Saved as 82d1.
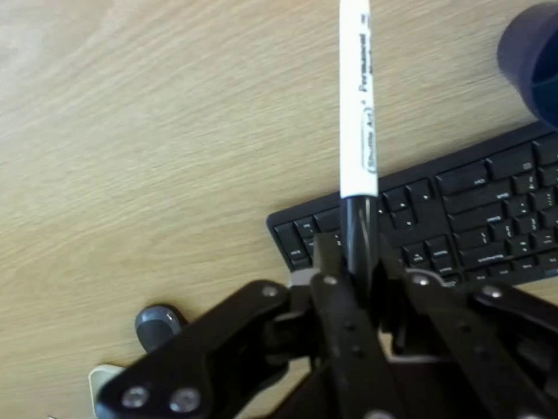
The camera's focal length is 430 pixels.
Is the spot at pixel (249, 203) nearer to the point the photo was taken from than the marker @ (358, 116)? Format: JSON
{"result": false}
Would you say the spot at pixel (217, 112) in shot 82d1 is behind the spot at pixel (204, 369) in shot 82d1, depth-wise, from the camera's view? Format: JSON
{"result": true}
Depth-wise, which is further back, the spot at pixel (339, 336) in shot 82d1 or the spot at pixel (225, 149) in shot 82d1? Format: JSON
{"result": "spot at pixel (225, 149) in shot 82d1"}
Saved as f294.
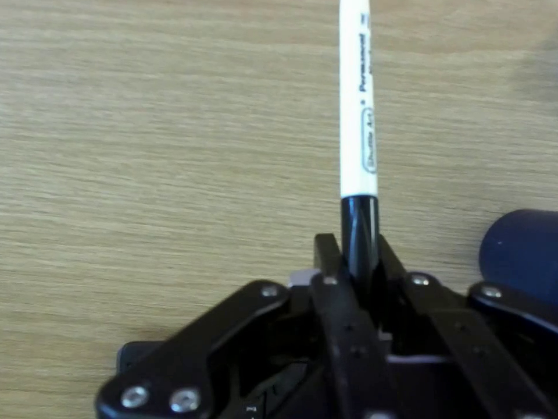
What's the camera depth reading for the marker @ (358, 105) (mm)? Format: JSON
{"result_mm": 143}
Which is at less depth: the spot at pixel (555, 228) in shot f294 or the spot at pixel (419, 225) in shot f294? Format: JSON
{"result": "spot at pixel (555, 228) in shot f294"}
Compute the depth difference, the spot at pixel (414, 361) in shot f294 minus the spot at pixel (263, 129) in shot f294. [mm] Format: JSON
{"result_mm": -146}
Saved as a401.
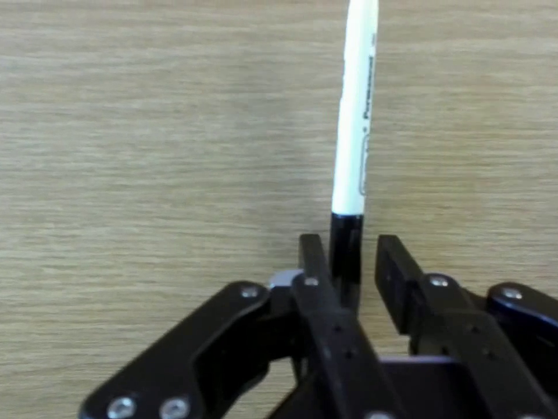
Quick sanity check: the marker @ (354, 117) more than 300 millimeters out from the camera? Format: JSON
{"result": false}
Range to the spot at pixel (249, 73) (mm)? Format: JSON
{"result_mm": 182}
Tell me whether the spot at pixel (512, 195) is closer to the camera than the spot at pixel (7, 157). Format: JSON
{"result": false}
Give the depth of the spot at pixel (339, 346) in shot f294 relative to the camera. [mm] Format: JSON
{"result_mm": 91}
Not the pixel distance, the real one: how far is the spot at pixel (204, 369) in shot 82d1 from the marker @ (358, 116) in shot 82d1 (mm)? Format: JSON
{"result_mm": 94}
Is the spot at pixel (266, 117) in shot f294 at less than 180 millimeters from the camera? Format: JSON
{"result": false}
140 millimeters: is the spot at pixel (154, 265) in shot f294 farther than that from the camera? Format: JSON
{"result": true}
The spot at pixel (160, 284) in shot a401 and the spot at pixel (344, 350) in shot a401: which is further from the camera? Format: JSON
{"result": "spot at pixel (160, 284) in shot a401"}
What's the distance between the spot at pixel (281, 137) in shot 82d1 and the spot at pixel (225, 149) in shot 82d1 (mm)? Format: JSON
{"result_mm": 52}
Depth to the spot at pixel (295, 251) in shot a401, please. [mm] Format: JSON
{"result_mm": 192}
